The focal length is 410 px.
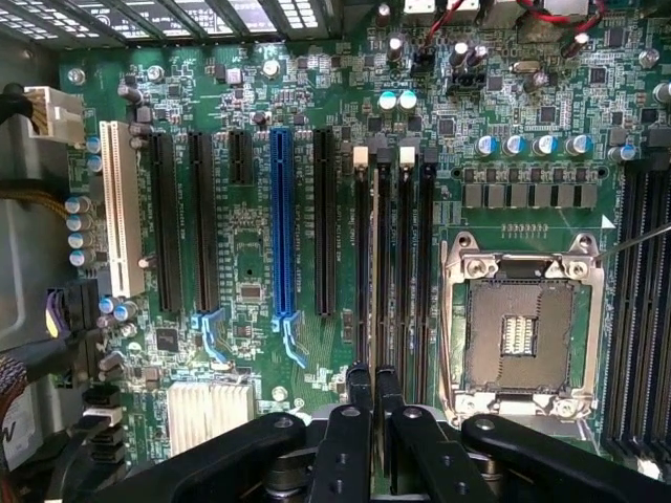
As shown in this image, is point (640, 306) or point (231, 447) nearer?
point (231, 447)

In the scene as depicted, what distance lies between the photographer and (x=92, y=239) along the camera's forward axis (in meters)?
0.216

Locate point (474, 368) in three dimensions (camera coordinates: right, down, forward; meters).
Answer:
(0.070, 0.056, 0.206)

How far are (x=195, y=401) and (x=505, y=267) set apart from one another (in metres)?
0.172

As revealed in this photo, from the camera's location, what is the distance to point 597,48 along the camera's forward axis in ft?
0.601

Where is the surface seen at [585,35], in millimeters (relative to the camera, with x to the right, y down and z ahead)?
(106, -93, 172)

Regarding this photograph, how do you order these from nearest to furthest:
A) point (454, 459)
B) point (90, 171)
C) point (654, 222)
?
point (454, 459), point (654, 222), point (90, 171)

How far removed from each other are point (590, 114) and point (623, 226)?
0.177 ft

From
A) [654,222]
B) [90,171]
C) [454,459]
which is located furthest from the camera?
[90,171]

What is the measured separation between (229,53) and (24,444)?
217 millimetres

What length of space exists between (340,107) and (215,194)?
75 millimetres

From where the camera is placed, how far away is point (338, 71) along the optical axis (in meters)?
0.195

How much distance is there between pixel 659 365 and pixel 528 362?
0.060 m

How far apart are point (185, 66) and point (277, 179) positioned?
0.074 metres

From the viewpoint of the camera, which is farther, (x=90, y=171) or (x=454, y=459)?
(x=90, y=171)

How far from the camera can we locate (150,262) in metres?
0.208

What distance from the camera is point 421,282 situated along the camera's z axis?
0.658 ft

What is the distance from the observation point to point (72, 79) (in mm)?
205

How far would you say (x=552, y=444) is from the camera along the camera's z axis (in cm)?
9.1

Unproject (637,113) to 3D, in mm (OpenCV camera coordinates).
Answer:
(138, -65, 185)

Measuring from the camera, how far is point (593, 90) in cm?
18.5

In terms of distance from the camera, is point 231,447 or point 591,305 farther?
point 591,305

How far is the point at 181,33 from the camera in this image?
189 millimetres
